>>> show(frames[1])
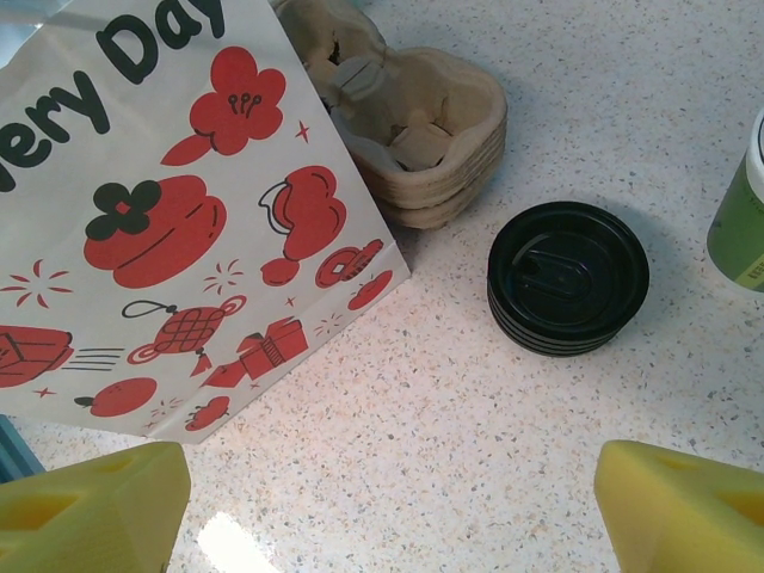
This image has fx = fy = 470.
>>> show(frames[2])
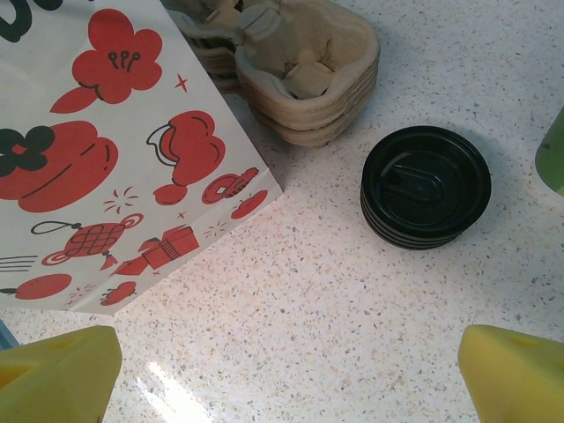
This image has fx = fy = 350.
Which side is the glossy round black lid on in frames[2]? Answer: right
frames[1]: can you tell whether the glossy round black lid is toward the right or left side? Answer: right
